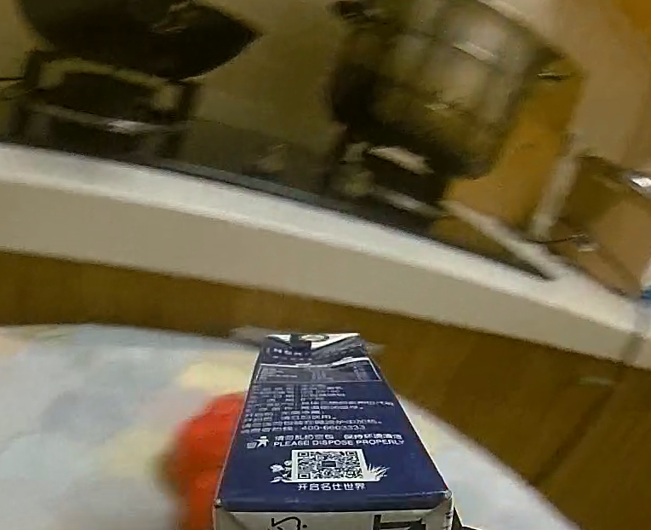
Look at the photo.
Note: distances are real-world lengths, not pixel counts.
So how far is the spot at pixel (456, 222) from the spot at pixel (388, 441)?
=> approx. 0.671 meters
Can you tell how far the spot at pixel (429, 16) is from the camera?
=> approx. 0.617 meters
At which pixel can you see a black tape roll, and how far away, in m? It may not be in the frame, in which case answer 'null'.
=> null
